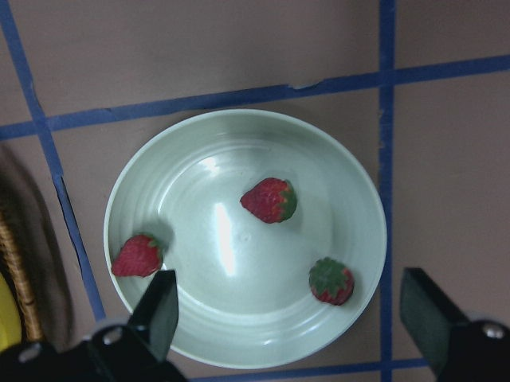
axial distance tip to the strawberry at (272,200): 3.5 in
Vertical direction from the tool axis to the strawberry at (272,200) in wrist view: up
